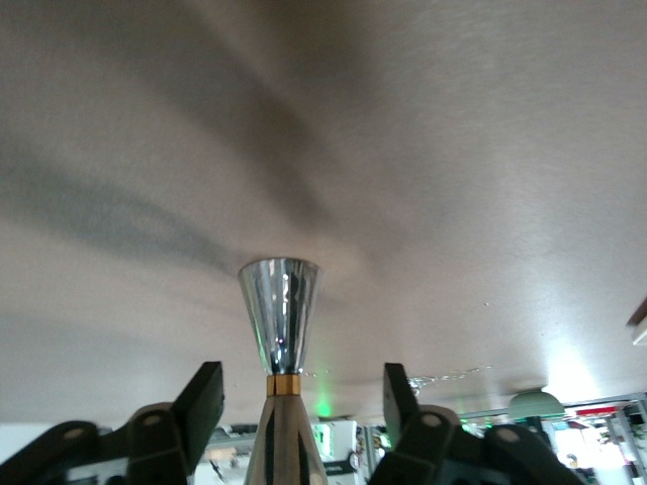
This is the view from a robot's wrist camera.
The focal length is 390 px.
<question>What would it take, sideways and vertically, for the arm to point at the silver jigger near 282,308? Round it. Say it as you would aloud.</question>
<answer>one centimetre to the left, then four centimetres up</answer>
